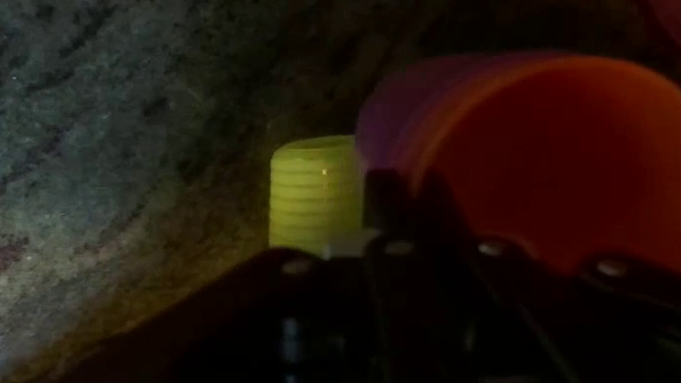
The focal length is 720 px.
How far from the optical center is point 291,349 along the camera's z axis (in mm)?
123

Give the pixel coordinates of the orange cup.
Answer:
[584,154]

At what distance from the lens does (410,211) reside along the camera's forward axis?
14.9cm

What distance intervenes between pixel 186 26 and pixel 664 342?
11.87 inches

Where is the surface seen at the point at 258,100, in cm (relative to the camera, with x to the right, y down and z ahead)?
(-4.4, -4.9, 38.6)

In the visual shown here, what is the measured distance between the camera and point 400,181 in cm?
16.3

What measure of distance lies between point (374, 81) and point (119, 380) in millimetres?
317

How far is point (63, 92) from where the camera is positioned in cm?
36.5

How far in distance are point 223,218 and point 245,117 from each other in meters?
0.06

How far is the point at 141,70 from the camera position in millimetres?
369

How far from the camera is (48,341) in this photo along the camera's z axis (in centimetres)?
40.7

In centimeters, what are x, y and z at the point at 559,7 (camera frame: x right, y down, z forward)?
(11.8, -10.0, 40.0)

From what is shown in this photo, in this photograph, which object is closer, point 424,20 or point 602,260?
point 602,260

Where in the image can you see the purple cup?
(398, 108)

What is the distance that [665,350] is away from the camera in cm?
11.7

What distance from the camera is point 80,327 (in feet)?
1.34

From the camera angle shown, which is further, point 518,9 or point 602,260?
point 518,9

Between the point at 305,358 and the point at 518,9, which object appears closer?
the point at 305,358

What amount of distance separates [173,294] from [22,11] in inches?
6.93
